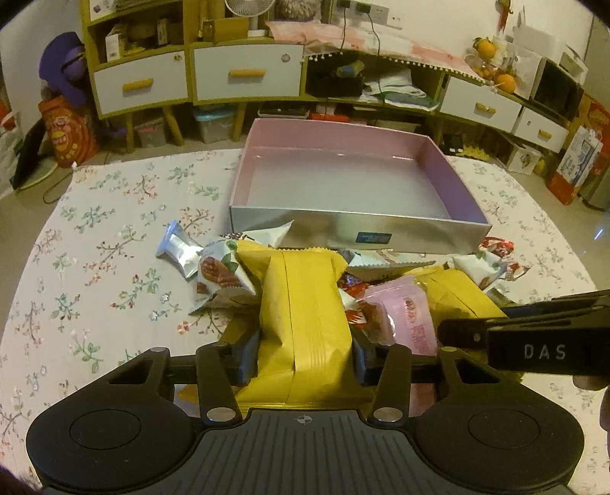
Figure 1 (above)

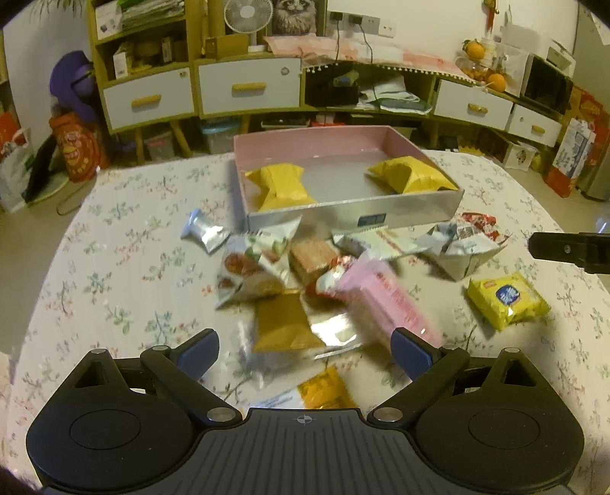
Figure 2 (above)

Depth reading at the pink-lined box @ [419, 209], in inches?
12 in
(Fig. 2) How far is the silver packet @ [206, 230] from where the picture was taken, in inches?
11 in
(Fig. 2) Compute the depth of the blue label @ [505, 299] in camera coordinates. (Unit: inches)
8 in
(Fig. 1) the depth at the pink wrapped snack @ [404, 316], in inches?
6 in
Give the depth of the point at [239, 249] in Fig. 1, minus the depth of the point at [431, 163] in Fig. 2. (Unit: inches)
-6 in
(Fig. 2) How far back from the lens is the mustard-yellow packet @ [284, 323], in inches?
7 in
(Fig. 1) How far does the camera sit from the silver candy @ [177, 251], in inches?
9 in
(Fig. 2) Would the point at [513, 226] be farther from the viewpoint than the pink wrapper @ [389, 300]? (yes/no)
yes
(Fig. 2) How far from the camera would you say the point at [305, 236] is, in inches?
11 in
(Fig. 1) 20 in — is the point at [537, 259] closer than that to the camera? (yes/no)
yes
